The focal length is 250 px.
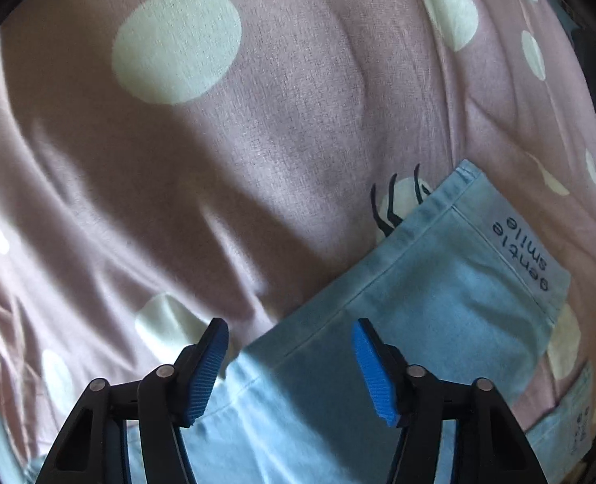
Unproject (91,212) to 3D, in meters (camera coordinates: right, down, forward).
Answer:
(-0.079, -0.013, 0.072)

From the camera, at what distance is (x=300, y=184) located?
0.362 feet

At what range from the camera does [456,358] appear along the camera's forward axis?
11.4 cm

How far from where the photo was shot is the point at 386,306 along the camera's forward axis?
0.437ft

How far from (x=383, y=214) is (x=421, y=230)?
0.104ft

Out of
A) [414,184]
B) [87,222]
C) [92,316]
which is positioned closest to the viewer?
[87,222]

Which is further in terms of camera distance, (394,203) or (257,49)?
(394,203)

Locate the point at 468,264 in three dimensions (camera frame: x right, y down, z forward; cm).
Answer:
(11.1, 1.3, 13.6)

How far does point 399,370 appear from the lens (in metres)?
0.075

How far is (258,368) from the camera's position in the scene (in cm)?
12.4

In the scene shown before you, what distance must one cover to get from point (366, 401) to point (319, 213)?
0.339ft

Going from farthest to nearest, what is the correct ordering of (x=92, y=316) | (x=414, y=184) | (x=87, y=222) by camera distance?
(x=414, y=184) > (x=92, y=316) > (x=87, y=222)

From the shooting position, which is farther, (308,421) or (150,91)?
(308,421)

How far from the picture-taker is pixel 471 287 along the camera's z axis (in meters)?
0.130

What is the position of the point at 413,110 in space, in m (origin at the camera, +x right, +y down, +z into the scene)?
(0.067, -0.077, 0.119)

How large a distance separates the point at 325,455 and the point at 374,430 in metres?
0.030

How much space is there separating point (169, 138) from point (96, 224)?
0.144 ft

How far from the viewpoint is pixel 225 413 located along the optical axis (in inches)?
4.63

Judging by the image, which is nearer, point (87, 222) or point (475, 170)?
point (87, 222)

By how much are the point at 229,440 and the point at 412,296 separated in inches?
5.50

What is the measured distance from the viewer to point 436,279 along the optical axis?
0.135 m

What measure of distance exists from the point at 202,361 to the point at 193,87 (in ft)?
0.355

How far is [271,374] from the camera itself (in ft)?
0.400
